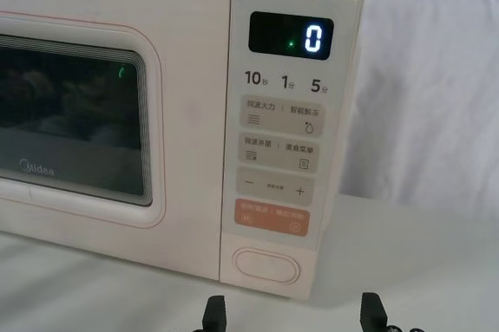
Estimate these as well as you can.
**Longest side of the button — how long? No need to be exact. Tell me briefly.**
I'd guess 6 centimetres.

